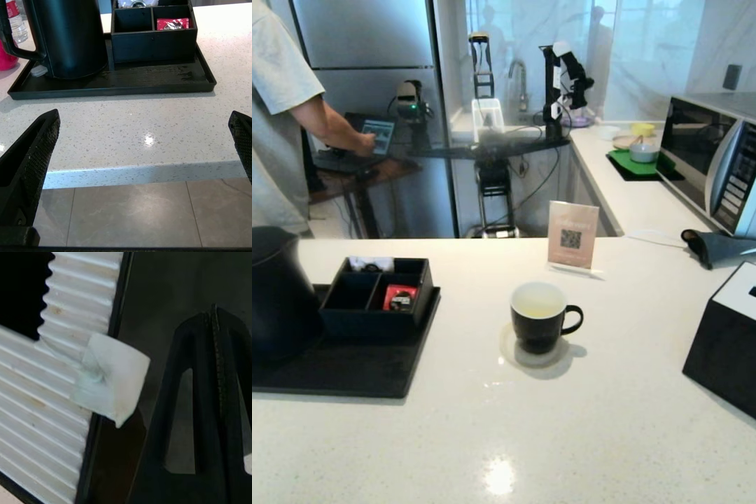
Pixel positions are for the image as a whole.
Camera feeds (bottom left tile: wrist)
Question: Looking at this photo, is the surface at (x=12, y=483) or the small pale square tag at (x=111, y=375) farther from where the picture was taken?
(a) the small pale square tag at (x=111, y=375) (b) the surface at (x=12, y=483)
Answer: b

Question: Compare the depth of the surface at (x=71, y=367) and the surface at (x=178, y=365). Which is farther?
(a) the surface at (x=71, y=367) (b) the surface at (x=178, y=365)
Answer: a

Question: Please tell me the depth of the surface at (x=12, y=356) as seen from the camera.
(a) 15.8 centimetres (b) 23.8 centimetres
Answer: a

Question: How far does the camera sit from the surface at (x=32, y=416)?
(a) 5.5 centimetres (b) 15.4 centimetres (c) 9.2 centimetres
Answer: b

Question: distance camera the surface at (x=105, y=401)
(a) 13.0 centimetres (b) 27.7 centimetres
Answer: a

